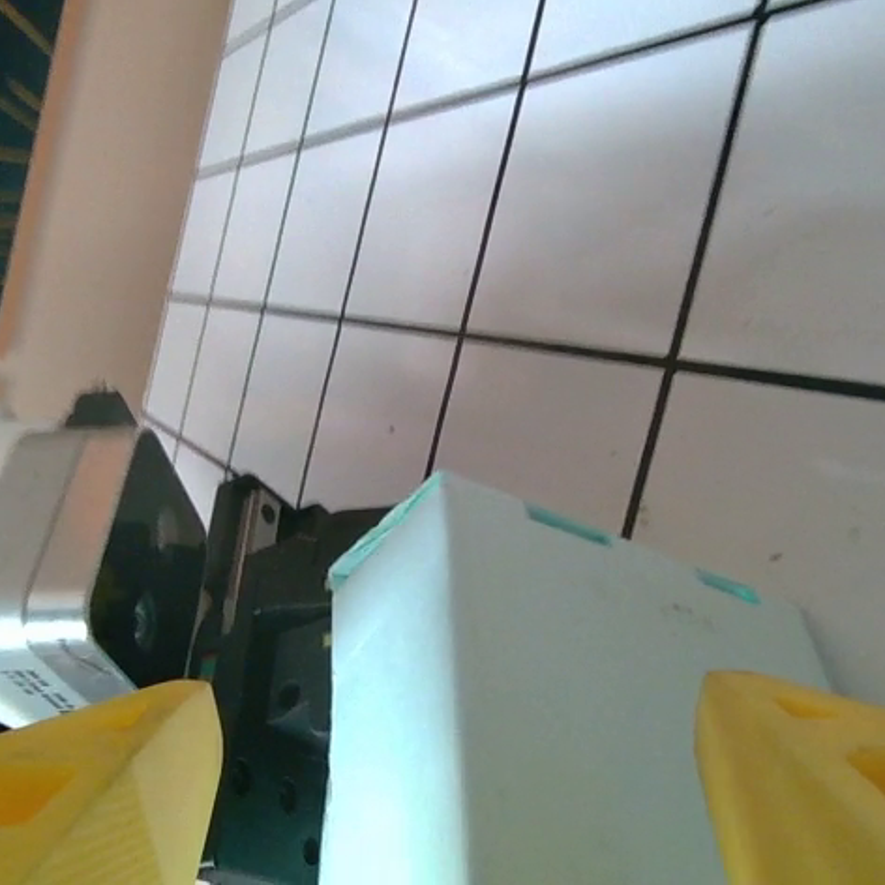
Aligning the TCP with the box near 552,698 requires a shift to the right.
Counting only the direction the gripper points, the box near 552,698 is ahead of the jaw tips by 1.2 centimetres.
